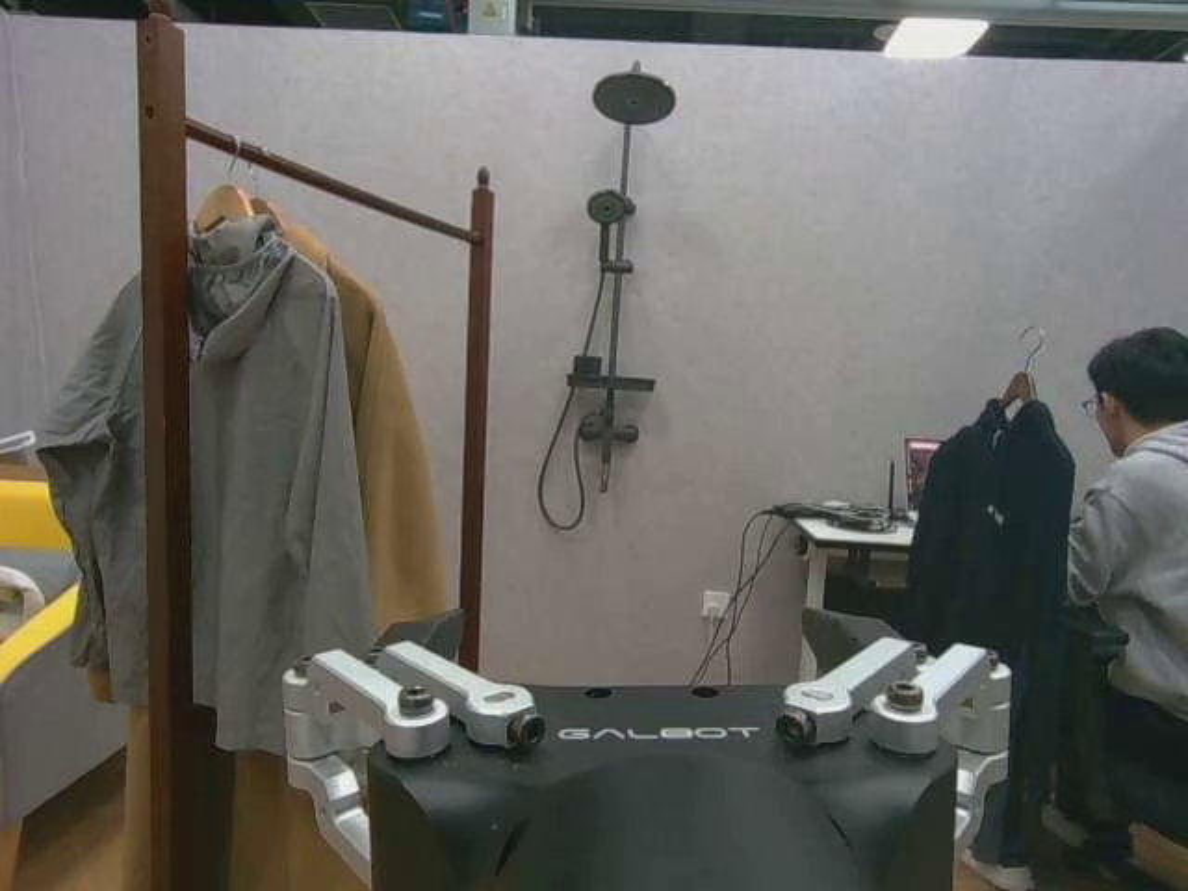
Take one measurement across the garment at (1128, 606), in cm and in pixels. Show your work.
Physical span ≈ 45.9 cm
Edge pixels: (1128, 448), (1128, 695)
Span in the image = 695 - 448 = 247 px
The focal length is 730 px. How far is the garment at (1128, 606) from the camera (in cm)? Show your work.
Distance = focal length * physical span / span in the image = 730 * 45.9 / 247 = 135.7 cm
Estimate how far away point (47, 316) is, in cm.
243.8
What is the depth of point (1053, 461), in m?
1.255
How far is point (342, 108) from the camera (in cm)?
232.0
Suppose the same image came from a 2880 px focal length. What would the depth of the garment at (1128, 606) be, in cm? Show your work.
Distance = focal length * physical span / span in the image = 2880 * 45.9 / 247 = 535.2 cm
